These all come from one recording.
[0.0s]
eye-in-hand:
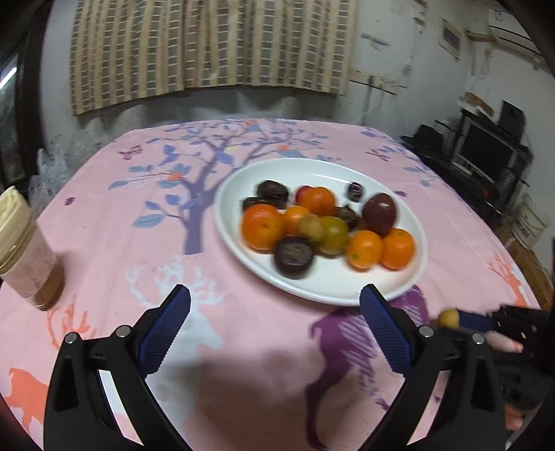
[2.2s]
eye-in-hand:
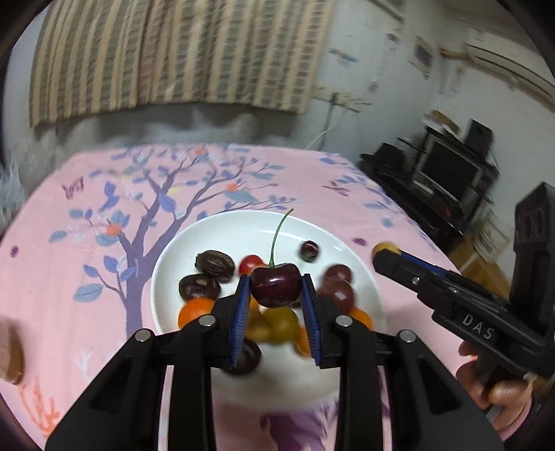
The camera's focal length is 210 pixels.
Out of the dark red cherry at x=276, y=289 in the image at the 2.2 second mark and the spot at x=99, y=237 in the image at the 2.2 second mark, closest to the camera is the dark red cherry at x=276, y=289 in the image at the 2.2 second mark.
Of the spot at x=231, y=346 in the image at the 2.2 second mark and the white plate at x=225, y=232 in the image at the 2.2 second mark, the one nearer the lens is the spot at x=231, y=346 in the image at the 2.2 second mark.
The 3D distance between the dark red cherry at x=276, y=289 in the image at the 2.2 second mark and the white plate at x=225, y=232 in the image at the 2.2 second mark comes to 7.3 in.
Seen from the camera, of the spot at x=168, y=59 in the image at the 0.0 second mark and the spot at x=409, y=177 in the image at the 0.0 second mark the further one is the spot at x=168, y=59 in the image at the 0.0 second mark.
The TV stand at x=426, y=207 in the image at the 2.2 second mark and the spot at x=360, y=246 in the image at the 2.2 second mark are 32.2 in apart.
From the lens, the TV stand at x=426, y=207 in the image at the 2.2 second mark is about 34.1 in away.
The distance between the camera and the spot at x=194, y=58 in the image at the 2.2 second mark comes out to 23.0 in.
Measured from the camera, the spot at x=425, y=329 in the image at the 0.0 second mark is 2.5 in away.
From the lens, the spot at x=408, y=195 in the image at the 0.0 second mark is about 13.5 in away.
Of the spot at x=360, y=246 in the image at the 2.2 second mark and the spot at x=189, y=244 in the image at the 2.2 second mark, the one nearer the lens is the spot at x=189, y=244 in the image at the 2.2 second mark.
